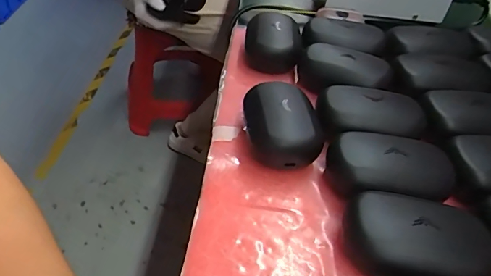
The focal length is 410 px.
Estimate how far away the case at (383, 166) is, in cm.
30.2
